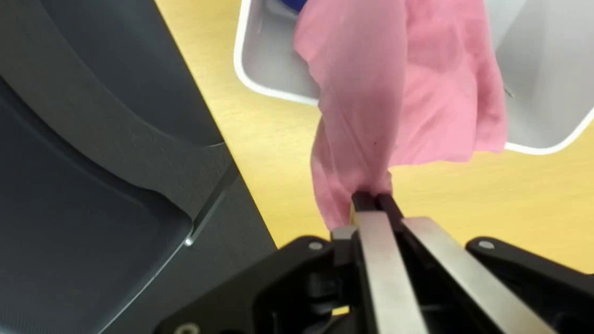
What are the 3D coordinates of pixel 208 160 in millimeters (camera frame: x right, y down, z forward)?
(-335, -23, 1469)

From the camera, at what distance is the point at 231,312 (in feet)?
0.292

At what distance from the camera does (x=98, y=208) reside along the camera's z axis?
2.096 ft

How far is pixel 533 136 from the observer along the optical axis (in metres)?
0.349

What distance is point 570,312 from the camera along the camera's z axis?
9.9 cm

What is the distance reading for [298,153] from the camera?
1.781 feet

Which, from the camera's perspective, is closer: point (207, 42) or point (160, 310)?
point (207, 42)

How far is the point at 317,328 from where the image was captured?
0.388ft

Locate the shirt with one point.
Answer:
(359,79)

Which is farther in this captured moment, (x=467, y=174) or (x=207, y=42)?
(x=467, y=174)

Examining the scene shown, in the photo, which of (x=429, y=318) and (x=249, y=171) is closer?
(x=429, y=318)

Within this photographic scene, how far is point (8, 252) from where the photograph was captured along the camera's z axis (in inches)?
21.06

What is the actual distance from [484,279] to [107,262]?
67.5 centimetres

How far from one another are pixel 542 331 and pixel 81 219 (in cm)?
67.2

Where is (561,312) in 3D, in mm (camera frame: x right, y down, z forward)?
(70, 38, 101)

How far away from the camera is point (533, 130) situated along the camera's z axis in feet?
1.162

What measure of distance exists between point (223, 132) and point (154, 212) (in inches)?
9.77

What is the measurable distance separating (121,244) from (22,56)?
93.8 cm
